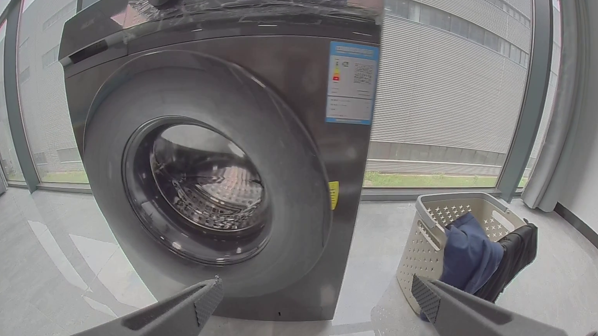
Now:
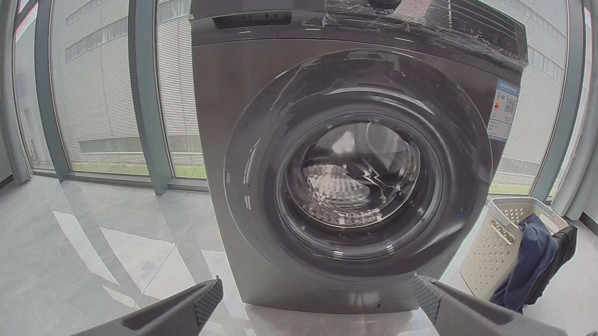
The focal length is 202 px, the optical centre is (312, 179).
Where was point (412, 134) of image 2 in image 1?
[216, 131]
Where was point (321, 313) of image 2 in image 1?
[229, 317]
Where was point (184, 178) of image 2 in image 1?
hidden
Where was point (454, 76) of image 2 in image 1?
[258, 53]
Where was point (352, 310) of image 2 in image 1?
[257, 316]
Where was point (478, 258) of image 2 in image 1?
[410, 263]
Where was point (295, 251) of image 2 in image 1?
[162, 252]
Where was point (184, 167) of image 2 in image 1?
hidden
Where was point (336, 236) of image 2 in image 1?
[205, 240]
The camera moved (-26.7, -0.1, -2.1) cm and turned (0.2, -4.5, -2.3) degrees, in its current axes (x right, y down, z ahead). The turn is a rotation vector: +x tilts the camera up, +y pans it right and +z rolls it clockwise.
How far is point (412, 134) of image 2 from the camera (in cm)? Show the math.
In image 1: (216, 131)
Lens distortion: too large to triangulate
Depth by eye ≈ 29.4 cm
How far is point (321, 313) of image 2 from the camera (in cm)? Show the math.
In image 1: (229, 317)
Lens distortion: too large to triangulate
Depth by eye ≈ 58.0 cm
